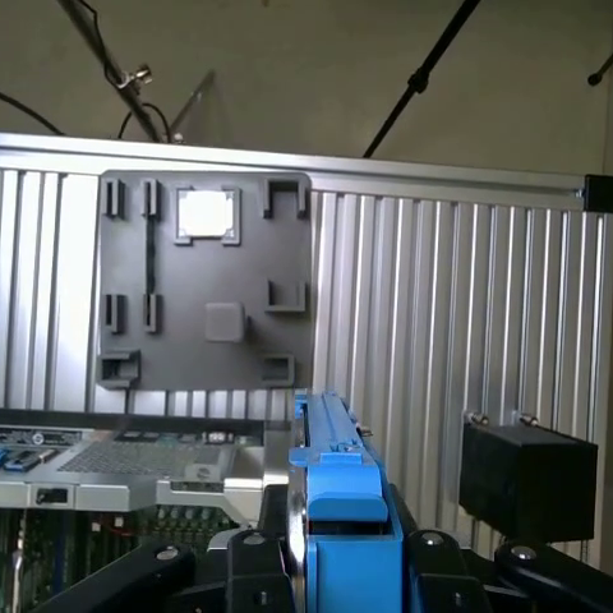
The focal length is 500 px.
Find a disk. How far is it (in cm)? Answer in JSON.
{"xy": [333, 493], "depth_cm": 10.3}
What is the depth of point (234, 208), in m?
0.489
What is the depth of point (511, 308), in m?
0.524
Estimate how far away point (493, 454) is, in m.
0.453
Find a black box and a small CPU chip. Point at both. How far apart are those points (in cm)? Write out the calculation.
Black box: at (525, 479), depth ~ 41.7 cm
Small CPU chip: at (204, 216), depth ~ 48.5 cm
Difference across the image ~ 36.3 cm
Depth difference = 48.5 - 41.7 = 6.8 cm
Distance = sqrt(difference across the image**2 + depth difference**2) = sqrt(36.3**2 + 6.8**2) = 36.9 cm
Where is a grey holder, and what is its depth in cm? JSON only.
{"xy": [204, 281], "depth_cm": 49.8}
